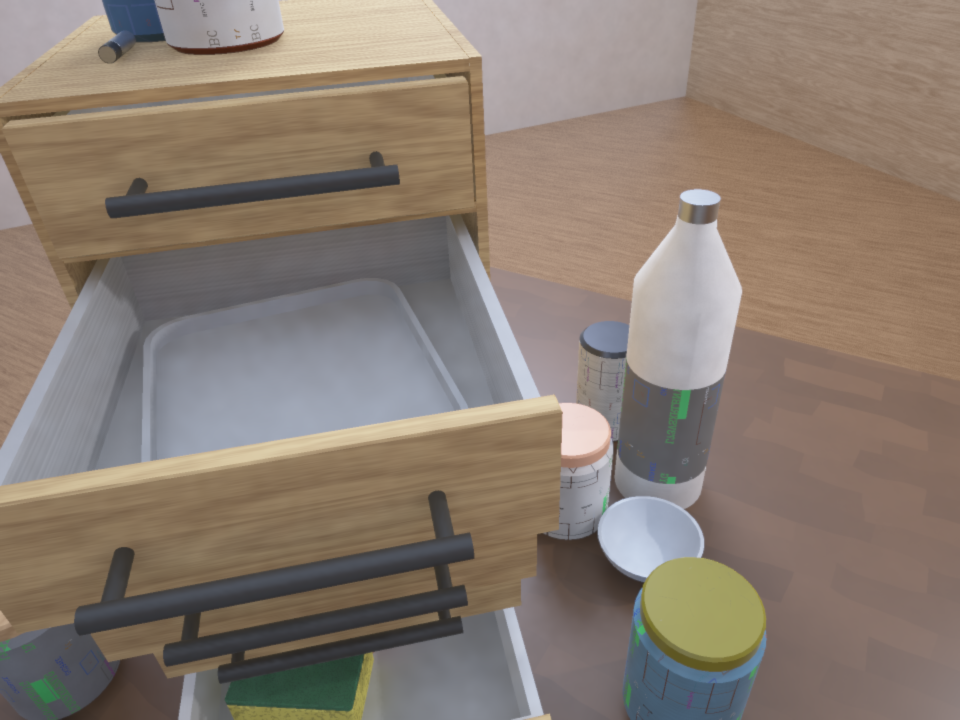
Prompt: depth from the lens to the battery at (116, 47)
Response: 42.6 cm.

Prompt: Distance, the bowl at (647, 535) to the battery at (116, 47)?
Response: 57.3 cm.

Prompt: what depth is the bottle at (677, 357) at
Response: 58.3 cm.

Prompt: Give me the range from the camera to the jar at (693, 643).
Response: 44.4 cm.

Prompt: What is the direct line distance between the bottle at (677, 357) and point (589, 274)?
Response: 216.4 cm.

